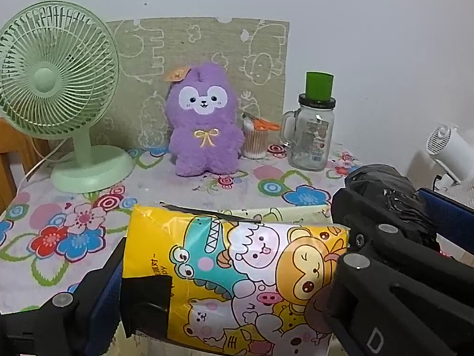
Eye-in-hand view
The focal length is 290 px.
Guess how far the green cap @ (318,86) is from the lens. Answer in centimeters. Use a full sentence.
Along the camera's viewing axis, the green cap @ (318,86) is 49.1 cm out.
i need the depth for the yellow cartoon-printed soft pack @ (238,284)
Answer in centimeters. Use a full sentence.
The range from the camera to the yellow cartoon-printed soft pack @ (238,284) is 8.2 cm.
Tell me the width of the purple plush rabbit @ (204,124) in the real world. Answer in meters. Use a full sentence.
To fit around the purple plush rabbit @ (204,124), the fingers should spread 0.128 m.
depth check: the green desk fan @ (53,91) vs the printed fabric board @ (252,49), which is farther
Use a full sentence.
Between the green desk fan @ (53,91) and the printed fabric board @ (252,49), the one lying at greater depth is the printed fabric board.
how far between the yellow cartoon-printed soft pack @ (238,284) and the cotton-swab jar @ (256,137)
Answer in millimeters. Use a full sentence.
The straight-line distance between the yellow cartoon-printed soft pack @ (238,284) and the cotton-swab jar @ (256,137) is 505 mm.
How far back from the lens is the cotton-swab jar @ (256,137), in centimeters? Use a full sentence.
The distance between the lens and the cotton-swab jar @ (256,137) is 57.5 cm.
